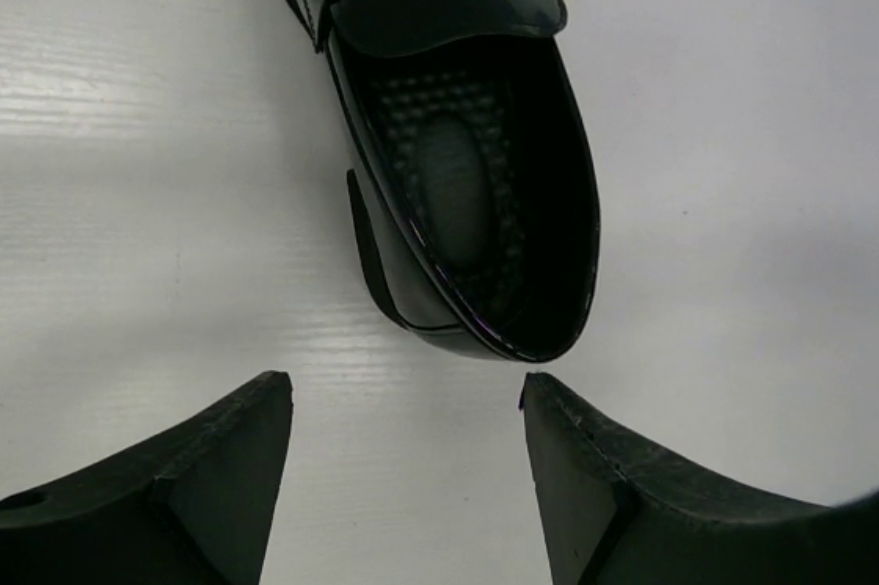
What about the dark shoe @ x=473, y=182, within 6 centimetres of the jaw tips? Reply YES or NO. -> NO
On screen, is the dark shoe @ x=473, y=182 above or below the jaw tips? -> above
